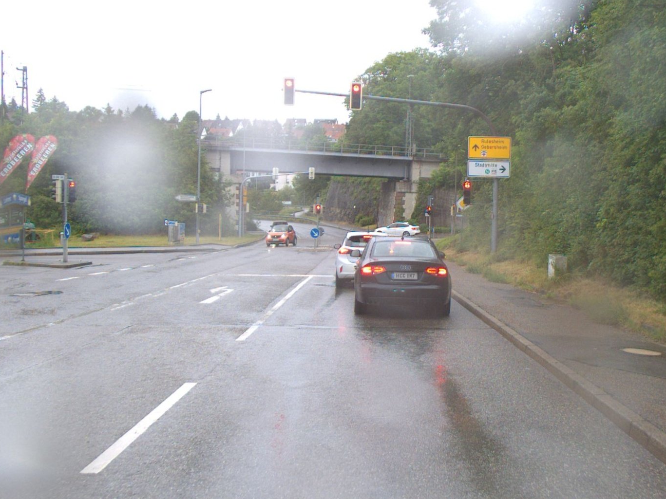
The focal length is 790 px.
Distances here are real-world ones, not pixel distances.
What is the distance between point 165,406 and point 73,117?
7357 centimetres

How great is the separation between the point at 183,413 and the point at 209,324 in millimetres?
5682

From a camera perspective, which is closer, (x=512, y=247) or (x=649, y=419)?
(x=649, y=419)

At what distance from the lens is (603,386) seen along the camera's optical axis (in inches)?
274

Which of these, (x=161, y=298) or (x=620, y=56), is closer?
(x=161, y=298)

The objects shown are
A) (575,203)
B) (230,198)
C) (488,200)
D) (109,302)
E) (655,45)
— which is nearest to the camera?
(655,45)

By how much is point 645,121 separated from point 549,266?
5731 mm

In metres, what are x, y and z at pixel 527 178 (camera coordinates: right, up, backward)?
(7.31, 2.54, -29.16)

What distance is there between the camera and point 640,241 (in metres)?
14.5

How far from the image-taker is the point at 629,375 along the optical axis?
748cm

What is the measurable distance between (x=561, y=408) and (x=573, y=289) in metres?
11.6

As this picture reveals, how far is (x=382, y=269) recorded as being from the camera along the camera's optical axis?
1375cm

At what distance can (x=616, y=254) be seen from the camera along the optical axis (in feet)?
52.7

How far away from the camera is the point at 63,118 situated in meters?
76.0

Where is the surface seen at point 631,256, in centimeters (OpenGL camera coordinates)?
(612, -14, -1574)

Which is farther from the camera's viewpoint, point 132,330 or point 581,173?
point 581,173

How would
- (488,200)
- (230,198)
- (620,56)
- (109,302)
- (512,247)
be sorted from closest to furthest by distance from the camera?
(109,302), (620,56), (512,247), (488,200), (230,198)

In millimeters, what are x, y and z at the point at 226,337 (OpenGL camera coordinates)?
(-1403, -1118, -10613)

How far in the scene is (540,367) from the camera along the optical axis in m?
8.46

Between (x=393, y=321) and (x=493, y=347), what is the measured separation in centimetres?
391

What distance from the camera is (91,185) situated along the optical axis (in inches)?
2695

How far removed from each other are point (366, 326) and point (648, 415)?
6.30 metres

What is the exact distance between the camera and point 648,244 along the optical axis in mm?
14117
